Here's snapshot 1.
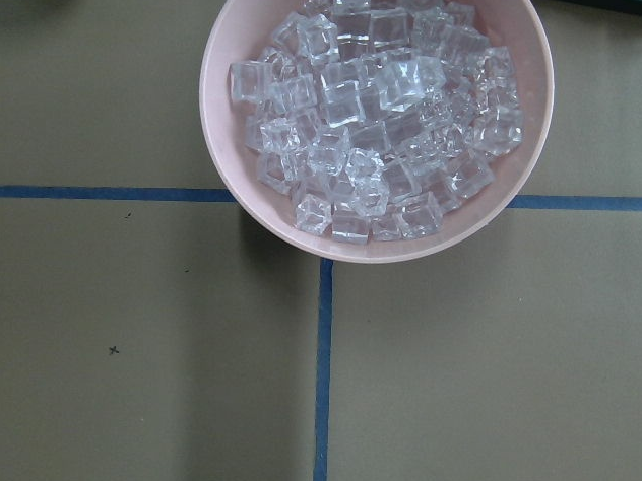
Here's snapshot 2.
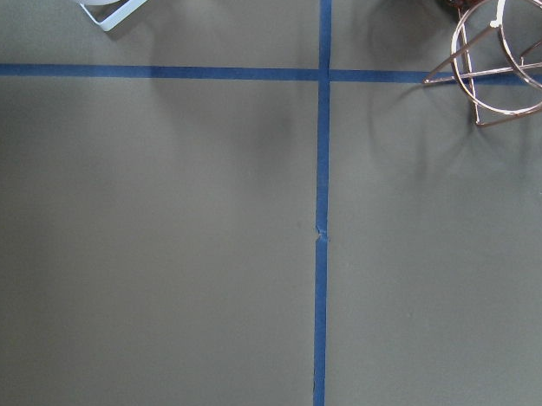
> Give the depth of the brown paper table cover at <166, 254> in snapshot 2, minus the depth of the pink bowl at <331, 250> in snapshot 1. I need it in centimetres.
6.1 cm
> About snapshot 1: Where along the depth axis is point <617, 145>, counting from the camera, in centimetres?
approximately 35.4 cm
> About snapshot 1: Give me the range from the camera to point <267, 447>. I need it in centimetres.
approximately 36.2 cm
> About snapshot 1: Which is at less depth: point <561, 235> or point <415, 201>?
point <415, 201>
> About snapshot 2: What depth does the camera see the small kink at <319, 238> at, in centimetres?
approximately 34.6 cm
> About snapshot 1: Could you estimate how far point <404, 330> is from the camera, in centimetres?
approximately 35.9 cm
